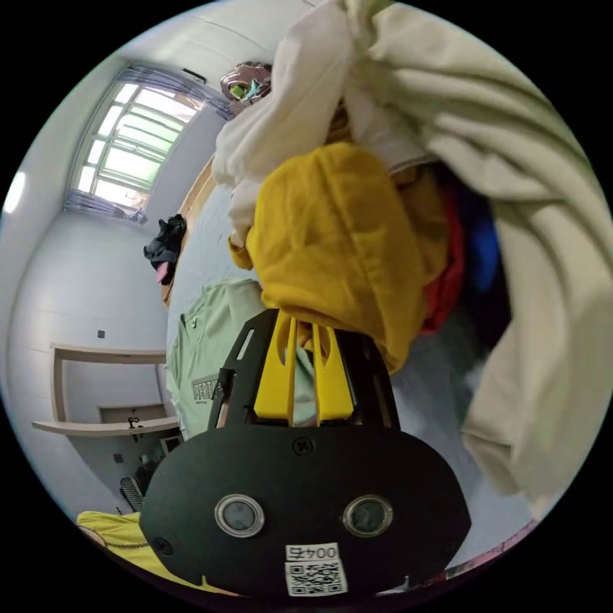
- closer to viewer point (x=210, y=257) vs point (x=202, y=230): point (x=210, y=257)
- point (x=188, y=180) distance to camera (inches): 91.2
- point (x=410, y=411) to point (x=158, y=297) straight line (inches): 137.9
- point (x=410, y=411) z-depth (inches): 7.6
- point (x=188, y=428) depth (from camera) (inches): 23.3
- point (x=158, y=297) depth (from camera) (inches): 95.1
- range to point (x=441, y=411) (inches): 6.7
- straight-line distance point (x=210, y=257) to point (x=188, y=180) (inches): 134.3
